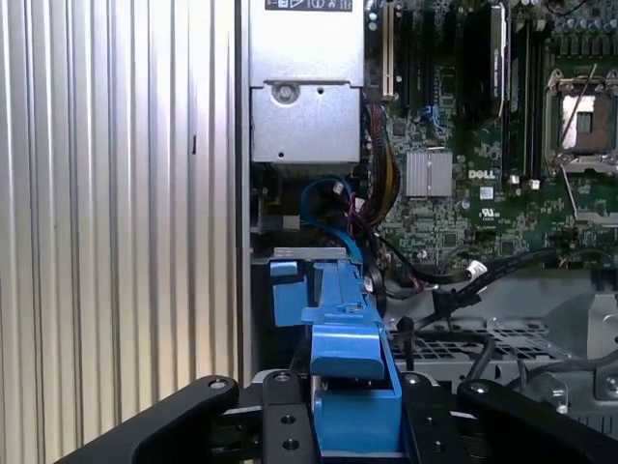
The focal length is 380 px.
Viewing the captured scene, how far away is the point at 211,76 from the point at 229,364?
0.292 meters

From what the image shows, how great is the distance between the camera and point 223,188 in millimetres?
385

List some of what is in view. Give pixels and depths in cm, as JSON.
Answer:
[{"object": "blue carrier", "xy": [350, 382], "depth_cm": 10.9}]

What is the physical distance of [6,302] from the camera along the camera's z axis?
38.3 centimetres

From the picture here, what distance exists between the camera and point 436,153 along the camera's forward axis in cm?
35.8

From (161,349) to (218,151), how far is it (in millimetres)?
210

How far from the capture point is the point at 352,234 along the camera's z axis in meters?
0.291

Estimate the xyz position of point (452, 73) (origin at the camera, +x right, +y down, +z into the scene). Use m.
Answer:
(0.136, -0.154, 0.360)

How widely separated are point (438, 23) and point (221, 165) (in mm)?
249

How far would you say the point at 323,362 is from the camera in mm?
105

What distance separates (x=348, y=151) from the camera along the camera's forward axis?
220 mm

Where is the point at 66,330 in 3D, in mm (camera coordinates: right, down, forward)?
(-248, 95, 384)

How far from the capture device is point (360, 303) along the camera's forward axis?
150mm

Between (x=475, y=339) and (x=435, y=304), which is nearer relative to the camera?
(x=435, y=304)

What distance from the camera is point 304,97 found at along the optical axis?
0.218 meters

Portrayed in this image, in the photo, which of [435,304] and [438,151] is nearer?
[435,304]

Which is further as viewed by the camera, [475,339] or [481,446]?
[475,339]

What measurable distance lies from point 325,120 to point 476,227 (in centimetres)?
22.3
